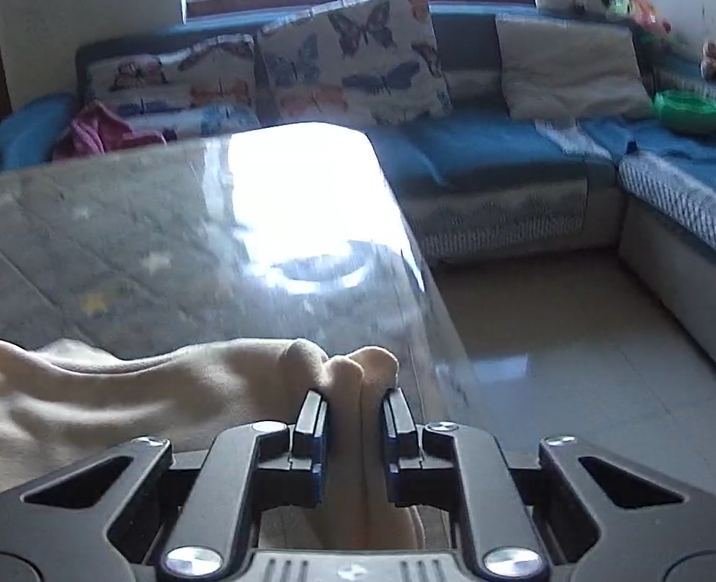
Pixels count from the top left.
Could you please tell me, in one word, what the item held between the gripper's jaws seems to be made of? Fabric
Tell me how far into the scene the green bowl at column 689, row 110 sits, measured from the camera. 148 cm
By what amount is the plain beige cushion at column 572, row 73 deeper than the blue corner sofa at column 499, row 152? 30 cm
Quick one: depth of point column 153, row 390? 19 cm
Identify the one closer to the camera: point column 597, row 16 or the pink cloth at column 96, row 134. the pink cloth at column 96, row 134
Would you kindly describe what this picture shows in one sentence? A dark two-jawed gripper is pinching a cream-coloured soft cloth item at the edge of a shiny table, with a blue sofa and butterfly-patterned cushions in the background.
